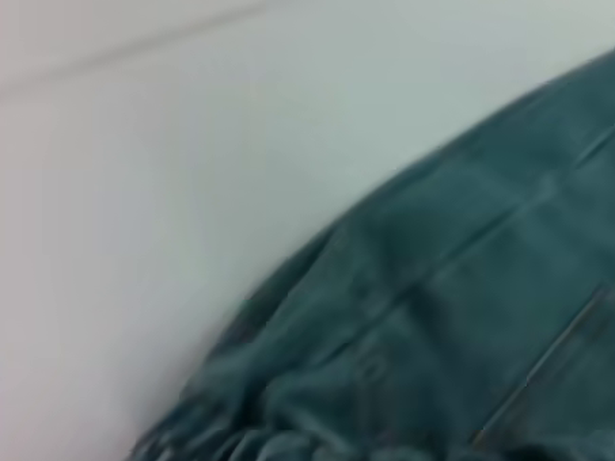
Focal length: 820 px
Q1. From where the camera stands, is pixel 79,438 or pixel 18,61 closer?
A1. Pixel 79,438.

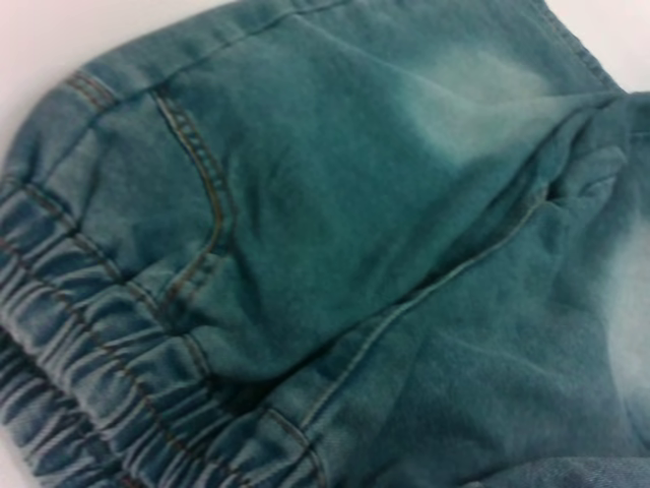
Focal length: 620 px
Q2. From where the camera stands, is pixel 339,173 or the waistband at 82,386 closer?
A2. The waistband at 82,386.

